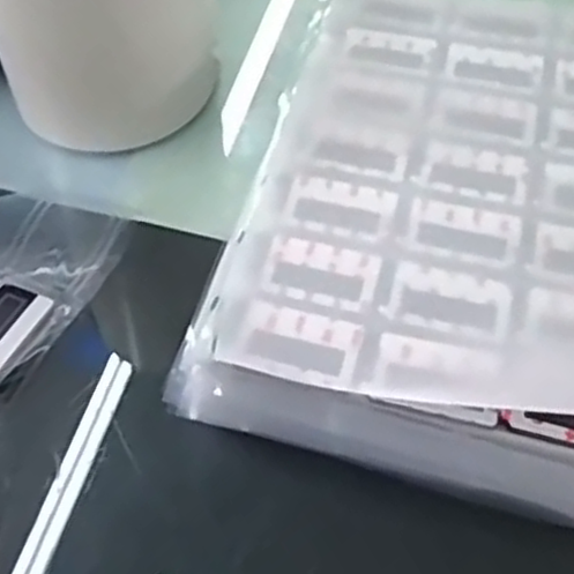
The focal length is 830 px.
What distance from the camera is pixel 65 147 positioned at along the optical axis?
1.660ft

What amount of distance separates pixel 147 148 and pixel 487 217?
220 millimetres

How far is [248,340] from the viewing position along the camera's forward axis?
369mm

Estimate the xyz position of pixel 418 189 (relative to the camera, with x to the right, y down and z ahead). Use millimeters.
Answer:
(67, -49, 419)

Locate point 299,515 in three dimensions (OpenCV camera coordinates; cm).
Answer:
(0.5, 10.2, 37.4)

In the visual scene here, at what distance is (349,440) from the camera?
0.364 meters

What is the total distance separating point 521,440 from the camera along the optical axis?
35.3 centimetres

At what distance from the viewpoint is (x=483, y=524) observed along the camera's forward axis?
0.367 meters

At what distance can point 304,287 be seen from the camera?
0.386m

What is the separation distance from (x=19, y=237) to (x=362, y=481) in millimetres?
230

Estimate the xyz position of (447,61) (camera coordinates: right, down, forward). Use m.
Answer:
(0.092, -0.130, 0.473)

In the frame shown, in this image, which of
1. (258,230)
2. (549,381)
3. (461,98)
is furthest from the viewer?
(461,98)

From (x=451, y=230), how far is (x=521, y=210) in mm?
38

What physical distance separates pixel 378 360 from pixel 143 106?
0.768ft

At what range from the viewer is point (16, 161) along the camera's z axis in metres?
0.509

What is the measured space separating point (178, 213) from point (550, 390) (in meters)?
0.232

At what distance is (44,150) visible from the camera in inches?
20.21

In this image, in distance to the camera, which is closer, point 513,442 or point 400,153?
point 513,442

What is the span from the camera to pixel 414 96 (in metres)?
0.455

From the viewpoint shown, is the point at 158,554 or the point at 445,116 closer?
the point at 158,554

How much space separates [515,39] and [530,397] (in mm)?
235

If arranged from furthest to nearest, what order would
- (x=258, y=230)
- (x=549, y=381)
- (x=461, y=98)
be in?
(x=461, y=98) → (x=258, y=230) → (x=549, y=381)

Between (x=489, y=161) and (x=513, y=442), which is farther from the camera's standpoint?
(x=489, y=161)
